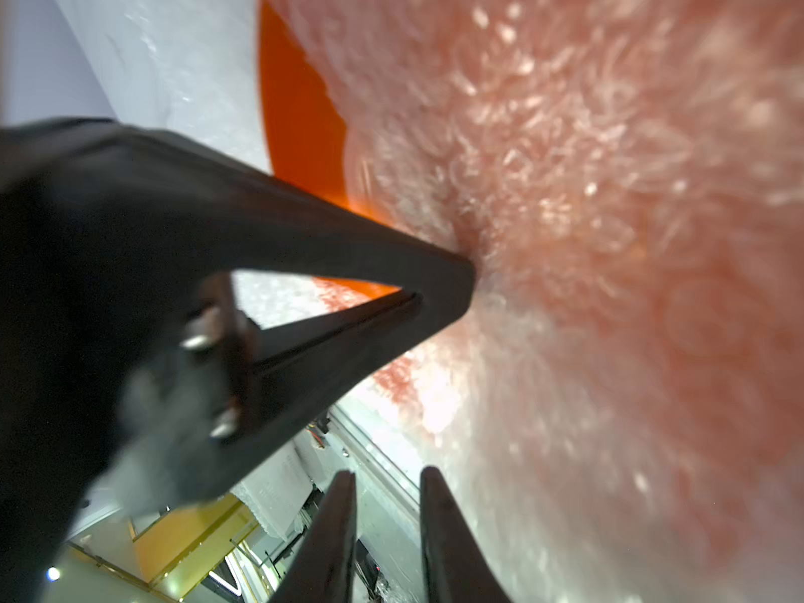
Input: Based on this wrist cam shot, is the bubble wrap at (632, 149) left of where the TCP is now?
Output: no
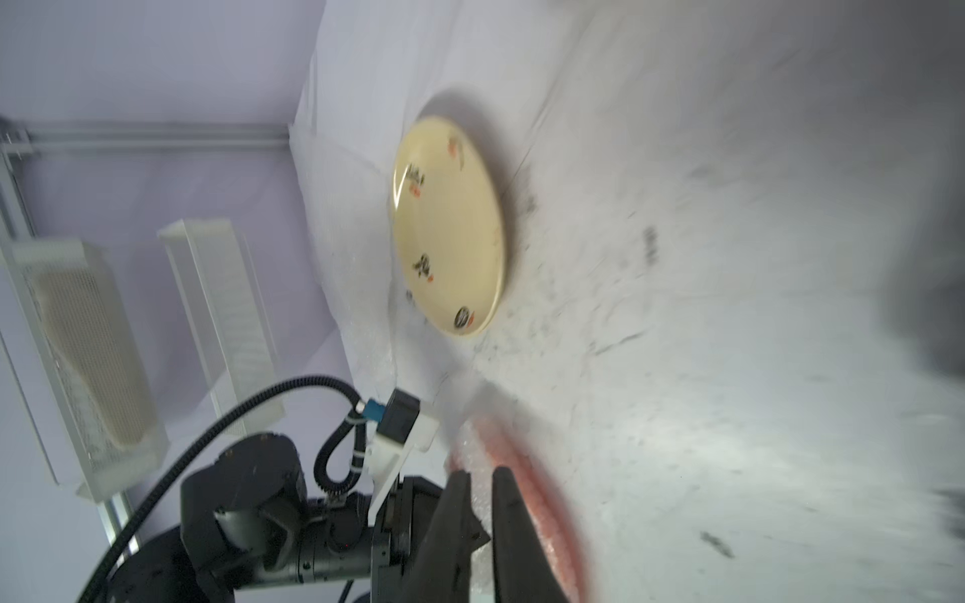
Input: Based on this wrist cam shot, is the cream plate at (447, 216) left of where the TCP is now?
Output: yes
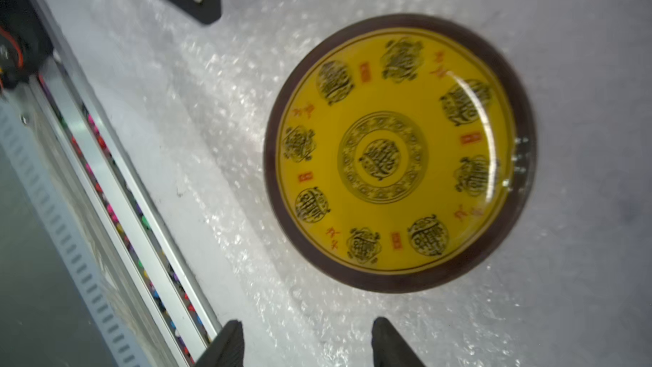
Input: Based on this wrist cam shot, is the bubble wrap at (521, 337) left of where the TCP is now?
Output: no
